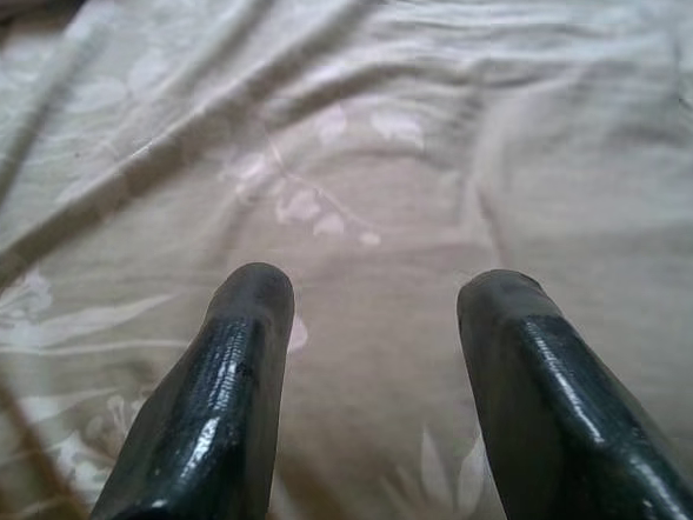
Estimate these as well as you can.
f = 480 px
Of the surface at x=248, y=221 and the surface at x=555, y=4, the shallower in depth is the surface at x=248, y=221.
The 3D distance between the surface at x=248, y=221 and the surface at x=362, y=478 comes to 139mm.
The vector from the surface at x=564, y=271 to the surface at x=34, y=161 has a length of 296mm.
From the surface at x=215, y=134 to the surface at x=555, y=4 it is 288mm.
